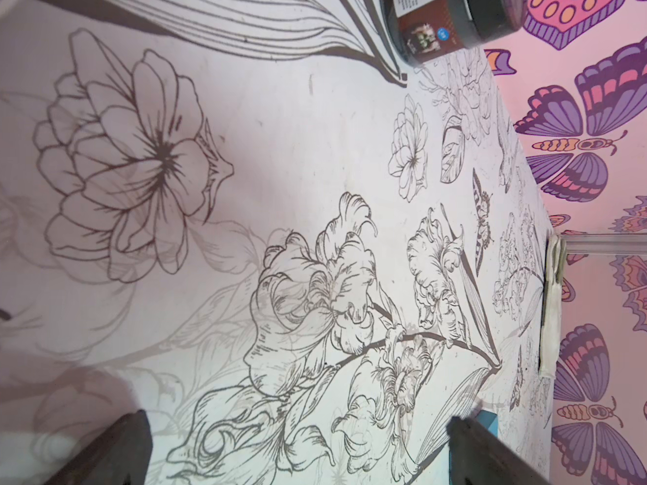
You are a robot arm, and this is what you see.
Q1. what correction lines the end effector up with the black jar? horizontal and vertical
Answer in mm. Use signs: + is right and down.
A1. (+77, -116)

